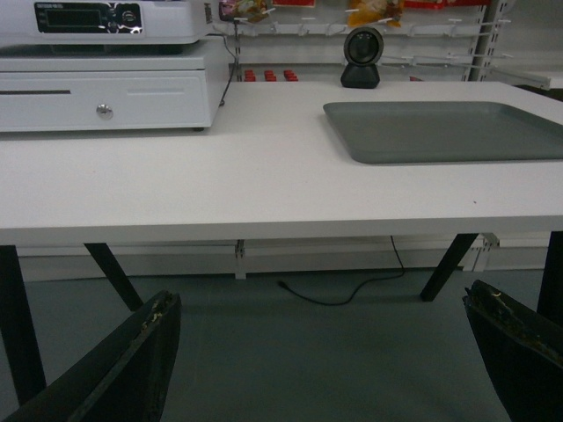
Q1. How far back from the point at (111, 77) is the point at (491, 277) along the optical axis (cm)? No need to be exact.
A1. 91cm

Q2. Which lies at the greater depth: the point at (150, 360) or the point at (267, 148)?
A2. the point at (267, 148)

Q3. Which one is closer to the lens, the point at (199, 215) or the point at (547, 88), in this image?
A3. the point at (199, 215)

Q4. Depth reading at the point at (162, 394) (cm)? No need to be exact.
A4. 9cm

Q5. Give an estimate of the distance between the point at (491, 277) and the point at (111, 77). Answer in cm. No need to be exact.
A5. 147cm

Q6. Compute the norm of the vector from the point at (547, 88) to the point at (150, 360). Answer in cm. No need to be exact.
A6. 140cm

